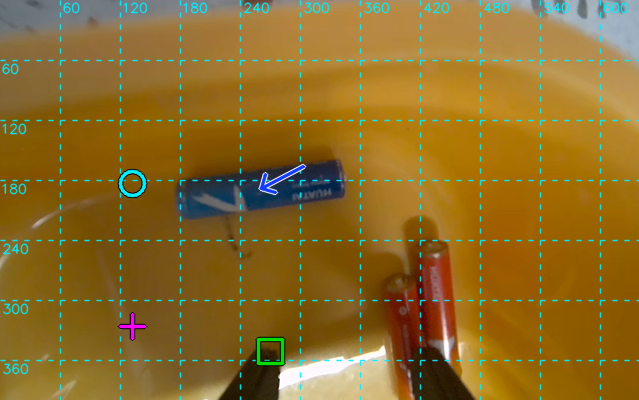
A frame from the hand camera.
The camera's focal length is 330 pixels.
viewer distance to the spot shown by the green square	9.5 cm
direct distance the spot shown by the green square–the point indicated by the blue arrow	4.3 cm
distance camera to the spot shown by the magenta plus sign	9.5 cm
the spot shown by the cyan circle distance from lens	8.8 cm
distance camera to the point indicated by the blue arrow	8.4 cm
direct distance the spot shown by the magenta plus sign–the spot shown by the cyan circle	3.6 cm
